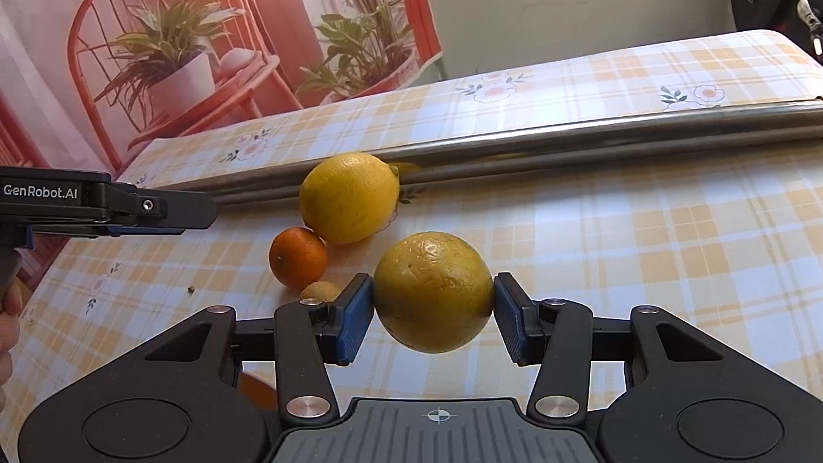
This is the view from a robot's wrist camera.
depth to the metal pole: 10 inches.
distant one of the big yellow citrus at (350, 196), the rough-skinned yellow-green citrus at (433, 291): The big yellow citrus.
